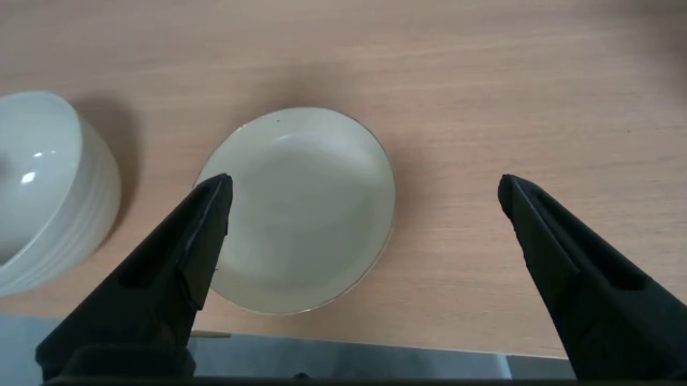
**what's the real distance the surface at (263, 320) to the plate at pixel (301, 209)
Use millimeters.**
78

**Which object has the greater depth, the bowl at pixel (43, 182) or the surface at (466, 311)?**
bowl at pixel (43, 182)

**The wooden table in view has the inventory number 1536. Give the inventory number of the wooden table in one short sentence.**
The wooden table's inventory number is 1536.

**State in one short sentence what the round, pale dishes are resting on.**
The dishes are resting on a light wooden tabletop.

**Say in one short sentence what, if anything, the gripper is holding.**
The gripper's jaws are open and it isn't holding anything.

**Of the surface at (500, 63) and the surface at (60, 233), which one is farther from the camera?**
surface at (500, 63)

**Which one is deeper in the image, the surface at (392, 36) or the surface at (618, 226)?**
surface at (392, 36)

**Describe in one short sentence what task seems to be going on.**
The gripper seems to be handling dishes on a table, perhaps about to pick one up.

